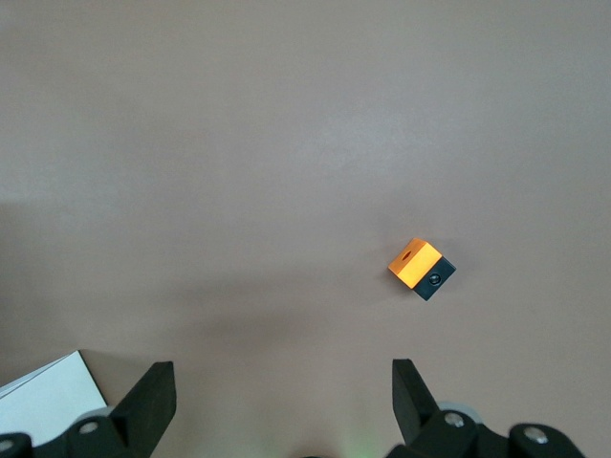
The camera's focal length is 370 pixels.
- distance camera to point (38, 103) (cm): 63.4
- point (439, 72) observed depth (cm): 61.4
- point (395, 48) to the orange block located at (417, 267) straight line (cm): 36.3
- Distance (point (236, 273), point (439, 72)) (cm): 48.8
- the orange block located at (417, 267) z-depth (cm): 57.3
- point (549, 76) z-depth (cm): 61.0
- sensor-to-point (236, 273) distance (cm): 65.6
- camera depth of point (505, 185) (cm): 63.0
